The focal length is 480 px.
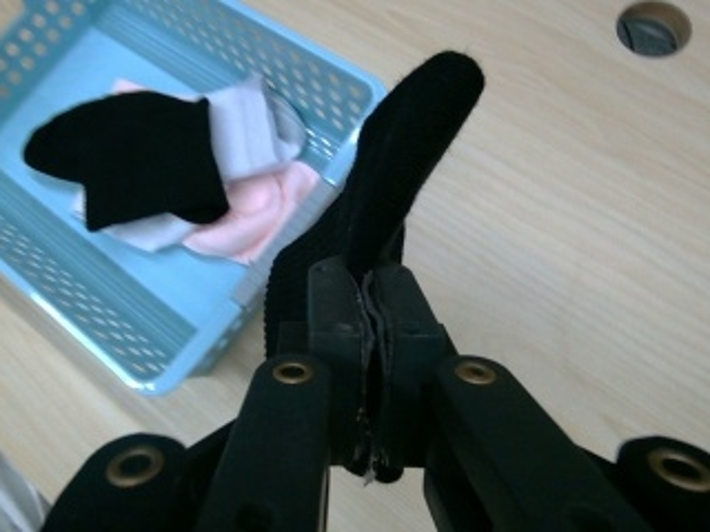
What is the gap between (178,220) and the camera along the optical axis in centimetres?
32.0

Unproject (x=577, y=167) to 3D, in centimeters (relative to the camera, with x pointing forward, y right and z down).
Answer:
(34.2, 15.1, -6.7)

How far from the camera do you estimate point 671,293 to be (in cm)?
32.0

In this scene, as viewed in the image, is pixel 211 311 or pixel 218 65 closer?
pixel 211 311

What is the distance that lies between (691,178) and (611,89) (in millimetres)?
81

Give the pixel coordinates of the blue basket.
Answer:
[178,342]

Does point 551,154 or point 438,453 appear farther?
point 551,154

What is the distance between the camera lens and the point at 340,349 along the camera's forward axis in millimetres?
78

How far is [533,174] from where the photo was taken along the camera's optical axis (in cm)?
34.2

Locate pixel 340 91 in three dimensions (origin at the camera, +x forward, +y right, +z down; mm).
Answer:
(295, -9, -107)

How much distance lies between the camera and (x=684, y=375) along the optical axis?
0.31m

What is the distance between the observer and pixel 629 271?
1.064ft

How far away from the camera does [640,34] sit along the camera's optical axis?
0.37 meters

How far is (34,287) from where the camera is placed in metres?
0.25

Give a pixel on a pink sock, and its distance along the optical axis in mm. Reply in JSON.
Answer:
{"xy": [256, 222], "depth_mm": 317}

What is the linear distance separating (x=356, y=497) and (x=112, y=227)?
0.24 metres

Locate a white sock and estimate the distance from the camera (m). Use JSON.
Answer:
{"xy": [247, 118], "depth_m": 0.329}

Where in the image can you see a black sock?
(384, 185)

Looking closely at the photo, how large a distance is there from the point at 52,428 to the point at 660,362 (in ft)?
1.29

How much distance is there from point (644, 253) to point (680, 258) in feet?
0.07

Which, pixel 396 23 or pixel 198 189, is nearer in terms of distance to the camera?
pixel 198 189
